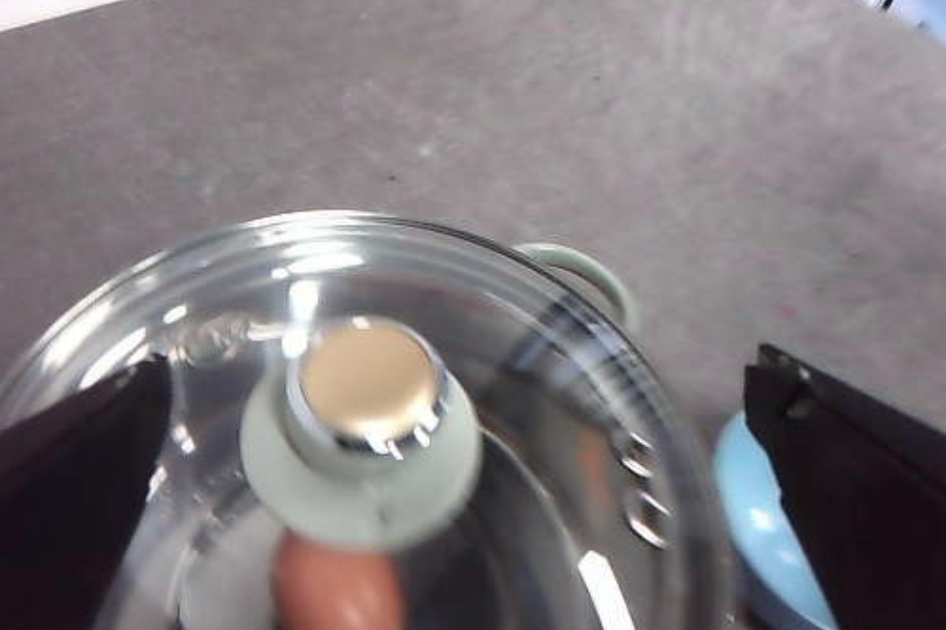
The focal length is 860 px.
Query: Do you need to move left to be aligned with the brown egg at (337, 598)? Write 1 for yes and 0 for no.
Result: 1
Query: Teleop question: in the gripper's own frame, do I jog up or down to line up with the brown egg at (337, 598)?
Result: Go down.
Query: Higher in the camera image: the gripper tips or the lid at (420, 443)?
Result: The gripper tips are higher in the camera image.
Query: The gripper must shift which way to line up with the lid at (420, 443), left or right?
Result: Left!
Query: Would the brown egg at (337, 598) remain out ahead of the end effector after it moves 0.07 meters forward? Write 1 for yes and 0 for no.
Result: 1
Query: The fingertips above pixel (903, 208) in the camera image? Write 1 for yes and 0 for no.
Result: 0.
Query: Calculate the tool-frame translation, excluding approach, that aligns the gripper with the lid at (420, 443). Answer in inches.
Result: It's 0.5 inches to the left and 3.3 inches down.
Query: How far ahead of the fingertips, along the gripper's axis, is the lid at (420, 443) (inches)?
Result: The lid at (420, 443): 3.9 inches.
